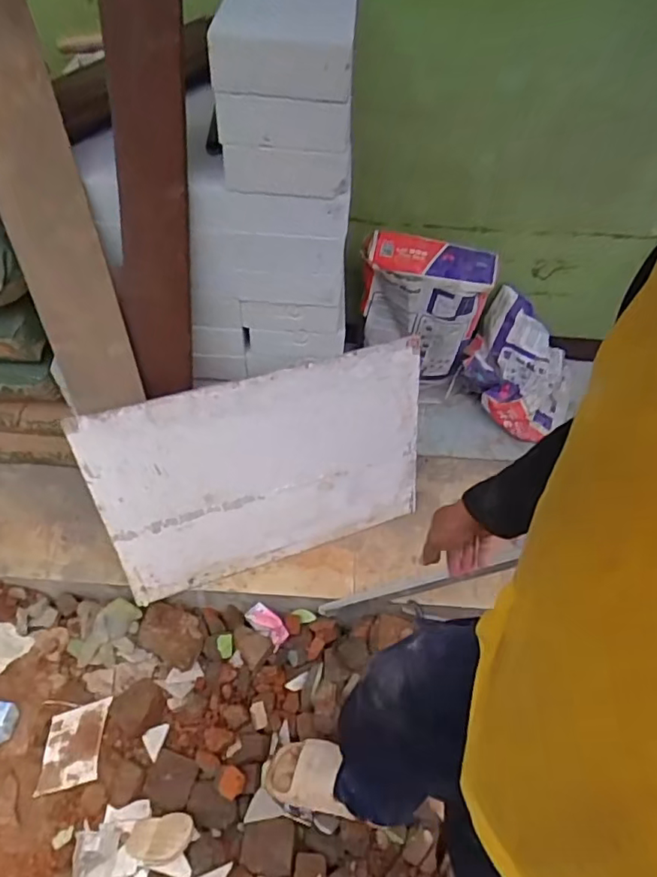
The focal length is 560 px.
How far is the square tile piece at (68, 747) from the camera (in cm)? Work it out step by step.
Edge pixels: (112, 696), (33, 796)
Real size ≈ 28.0 cm
Size in the image = sqrt((112 - 33)^2 + (796 - 696)^2) = 127 px
Distance from the camera = focal length * real size / size in the image = 560 * 28.0 / 127 = 123.5 cm
